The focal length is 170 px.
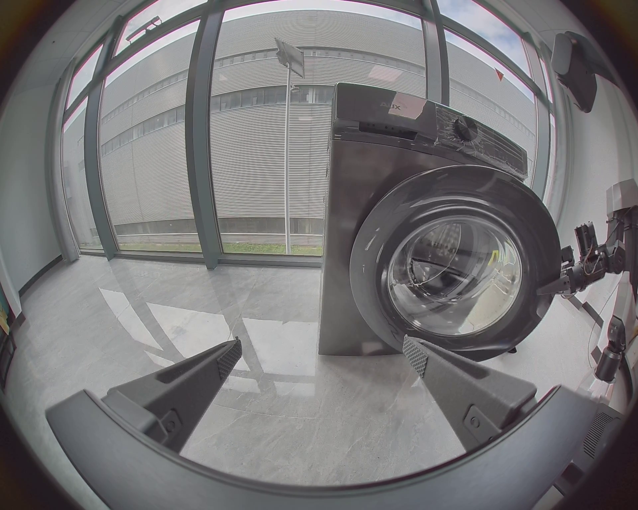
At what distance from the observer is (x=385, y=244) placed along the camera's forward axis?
37.6 cm

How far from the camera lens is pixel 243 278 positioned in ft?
3.551

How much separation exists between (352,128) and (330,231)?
22.0 cm

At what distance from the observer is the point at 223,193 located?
41.67 inches

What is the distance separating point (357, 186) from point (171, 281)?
1.318 m

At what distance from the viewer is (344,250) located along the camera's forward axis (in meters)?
0.406

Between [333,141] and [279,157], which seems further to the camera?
[279,157]

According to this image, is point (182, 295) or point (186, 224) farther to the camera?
point (186, 224)

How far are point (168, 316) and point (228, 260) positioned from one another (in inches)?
23.32

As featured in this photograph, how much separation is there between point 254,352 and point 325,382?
305 mm

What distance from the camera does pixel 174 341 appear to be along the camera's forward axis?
597 mm

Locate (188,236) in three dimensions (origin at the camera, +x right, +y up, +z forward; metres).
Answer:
(-1.042, 0.144, 1.185)

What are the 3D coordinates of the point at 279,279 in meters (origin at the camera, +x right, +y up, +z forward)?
(-0.250, -0.163, 1.091)

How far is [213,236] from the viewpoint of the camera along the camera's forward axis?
112.7cm

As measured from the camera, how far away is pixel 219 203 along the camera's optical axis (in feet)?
3.579

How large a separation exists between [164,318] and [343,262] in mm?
970

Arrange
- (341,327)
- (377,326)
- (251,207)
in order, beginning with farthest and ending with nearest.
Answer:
(251,207) → (341,327) → (377,326)

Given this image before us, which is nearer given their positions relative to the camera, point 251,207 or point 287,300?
point 287,300

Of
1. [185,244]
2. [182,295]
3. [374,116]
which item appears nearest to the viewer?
[374,116]

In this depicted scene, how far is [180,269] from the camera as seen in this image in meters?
1.126

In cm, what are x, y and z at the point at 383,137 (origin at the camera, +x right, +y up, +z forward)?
(12.9, 23.0, 28.9)

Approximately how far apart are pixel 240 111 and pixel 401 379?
5.243 ft

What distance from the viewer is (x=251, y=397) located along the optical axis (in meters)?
0.458
